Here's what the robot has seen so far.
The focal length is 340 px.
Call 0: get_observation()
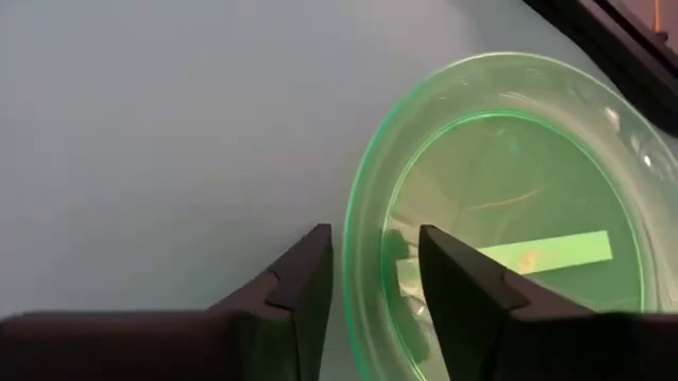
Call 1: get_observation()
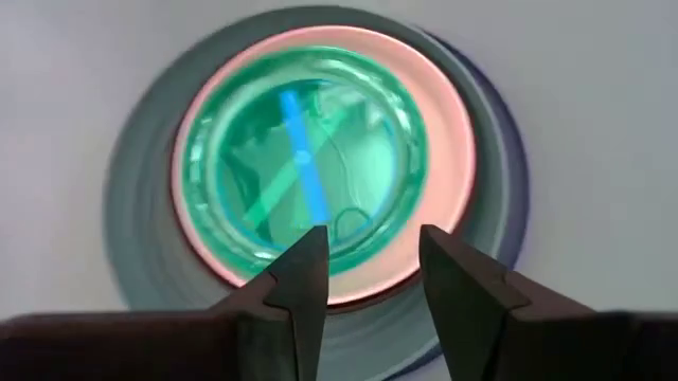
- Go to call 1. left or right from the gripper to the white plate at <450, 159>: right
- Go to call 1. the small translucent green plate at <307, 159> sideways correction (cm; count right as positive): -3.1
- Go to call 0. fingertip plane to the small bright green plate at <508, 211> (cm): 2.9
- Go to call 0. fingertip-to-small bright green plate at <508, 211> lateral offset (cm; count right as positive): 5.7
